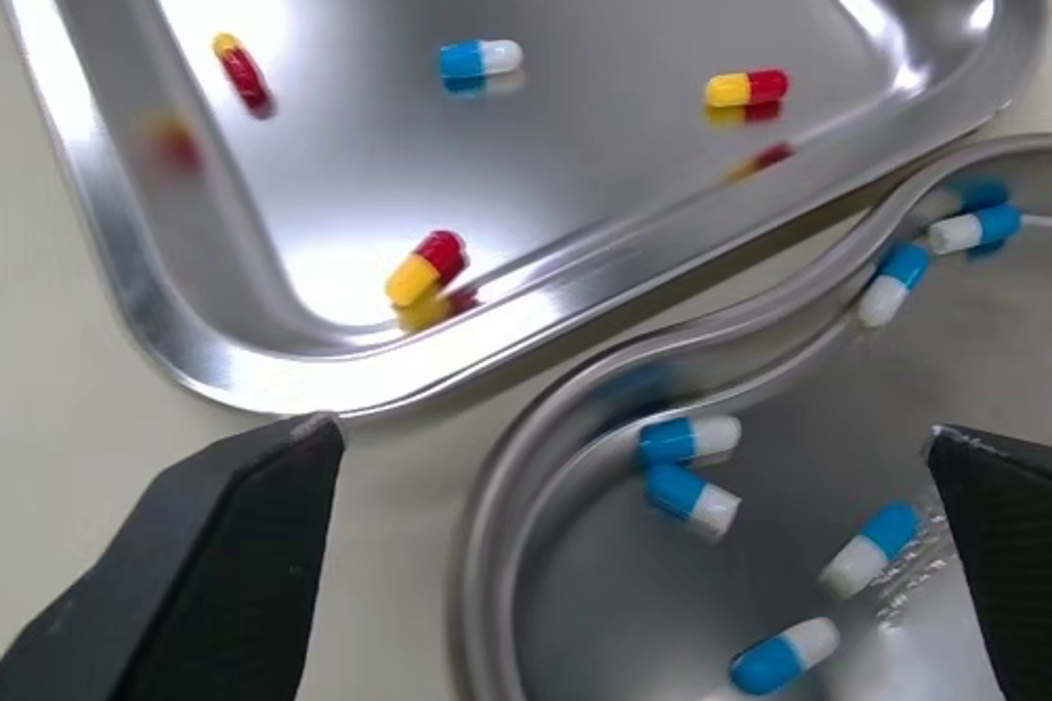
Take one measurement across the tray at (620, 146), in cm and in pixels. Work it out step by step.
True size ≈ 17.9 cm
Opposite edges: (59, 146), (935, 146)
Size in the image = 935 - 59 = 876 px
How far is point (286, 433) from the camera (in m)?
0.087
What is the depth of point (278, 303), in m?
0.179
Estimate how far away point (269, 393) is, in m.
0.145
